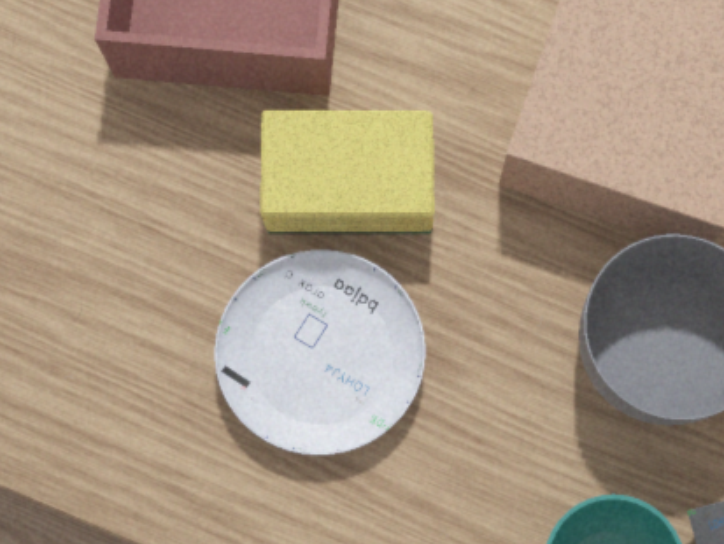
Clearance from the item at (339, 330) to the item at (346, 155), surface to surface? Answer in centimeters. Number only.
1.6
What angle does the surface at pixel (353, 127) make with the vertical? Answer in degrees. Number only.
90
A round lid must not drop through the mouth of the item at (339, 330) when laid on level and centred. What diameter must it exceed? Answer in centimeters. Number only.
13.4
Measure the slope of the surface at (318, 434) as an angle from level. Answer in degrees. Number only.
24
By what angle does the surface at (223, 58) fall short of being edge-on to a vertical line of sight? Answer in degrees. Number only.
1
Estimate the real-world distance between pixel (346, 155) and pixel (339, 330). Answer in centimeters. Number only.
11.5
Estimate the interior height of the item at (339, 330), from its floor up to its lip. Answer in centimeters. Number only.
1.3
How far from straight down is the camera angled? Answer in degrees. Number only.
16
